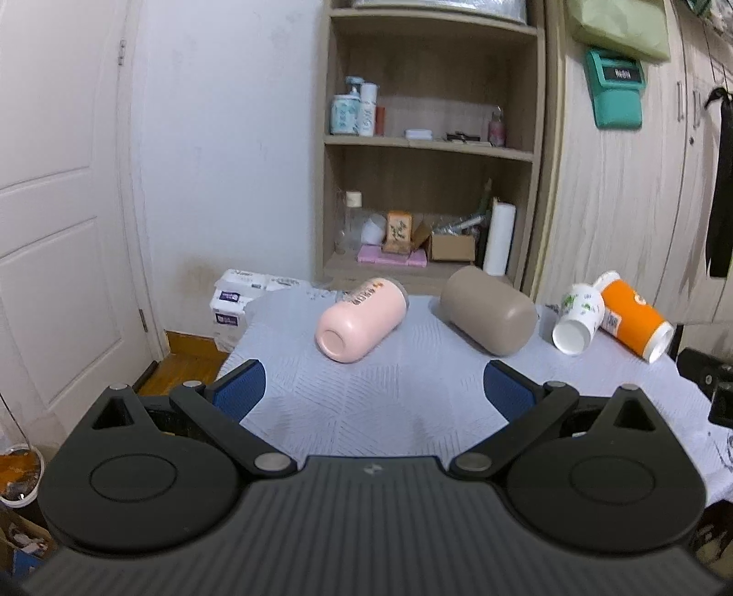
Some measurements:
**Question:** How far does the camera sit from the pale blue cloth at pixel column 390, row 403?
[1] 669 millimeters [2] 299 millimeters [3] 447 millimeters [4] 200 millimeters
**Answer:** [2]

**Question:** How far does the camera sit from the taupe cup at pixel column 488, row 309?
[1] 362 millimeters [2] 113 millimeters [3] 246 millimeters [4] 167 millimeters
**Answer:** [1]

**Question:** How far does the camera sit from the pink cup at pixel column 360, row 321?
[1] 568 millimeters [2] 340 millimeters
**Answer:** [2]

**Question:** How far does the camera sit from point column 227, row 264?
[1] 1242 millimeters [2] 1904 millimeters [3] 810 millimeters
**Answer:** [1]

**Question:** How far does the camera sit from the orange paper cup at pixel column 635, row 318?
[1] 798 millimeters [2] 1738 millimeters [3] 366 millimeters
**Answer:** [3]

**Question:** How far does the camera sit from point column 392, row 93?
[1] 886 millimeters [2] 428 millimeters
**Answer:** [1]

